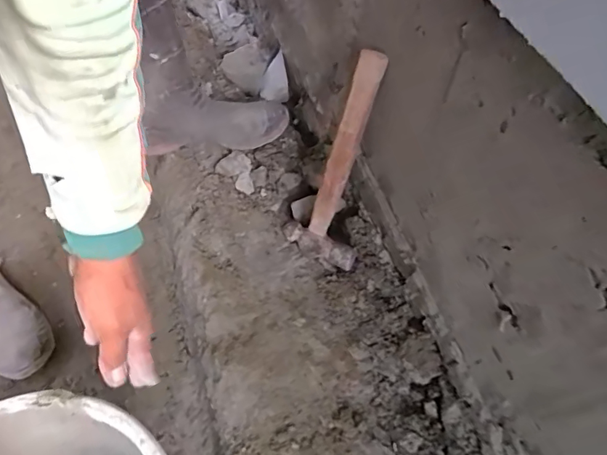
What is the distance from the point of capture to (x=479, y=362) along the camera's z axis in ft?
1.69

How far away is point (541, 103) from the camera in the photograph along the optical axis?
0.35 m

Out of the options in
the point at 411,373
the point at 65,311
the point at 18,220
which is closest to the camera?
the point at 411,373

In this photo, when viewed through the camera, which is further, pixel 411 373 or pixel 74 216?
pixel 411 373

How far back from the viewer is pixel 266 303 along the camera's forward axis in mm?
638

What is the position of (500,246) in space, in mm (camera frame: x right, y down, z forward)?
(175, 15, 439)

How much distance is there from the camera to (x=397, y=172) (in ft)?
1.92

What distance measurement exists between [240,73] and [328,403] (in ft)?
2.05

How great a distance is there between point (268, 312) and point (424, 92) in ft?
1.13

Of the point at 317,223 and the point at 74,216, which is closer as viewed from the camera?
the point at 74,216

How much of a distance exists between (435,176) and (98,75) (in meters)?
0.36

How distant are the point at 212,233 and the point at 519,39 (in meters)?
0.47

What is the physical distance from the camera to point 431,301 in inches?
22.70

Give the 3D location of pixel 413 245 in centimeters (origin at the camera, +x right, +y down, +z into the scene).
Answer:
(13.4, 2.0, 59.5)

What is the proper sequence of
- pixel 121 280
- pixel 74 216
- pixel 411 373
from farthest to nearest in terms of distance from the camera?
pixel 411 373 → pixel 121 280 → pixel 74 216

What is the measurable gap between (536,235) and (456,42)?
0.18 m

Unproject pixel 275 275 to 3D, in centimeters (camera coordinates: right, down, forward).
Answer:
(-4.2, 6.5, 65.3)

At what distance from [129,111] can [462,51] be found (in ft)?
0.95

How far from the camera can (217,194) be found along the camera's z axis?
0.71 meters

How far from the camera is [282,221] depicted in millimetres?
701

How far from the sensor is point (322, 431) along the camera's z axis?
55.1 cm

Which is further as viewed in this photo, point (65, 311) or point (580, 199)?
point (65, 311)

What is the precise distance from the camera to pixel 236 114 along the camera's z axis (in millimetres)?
701
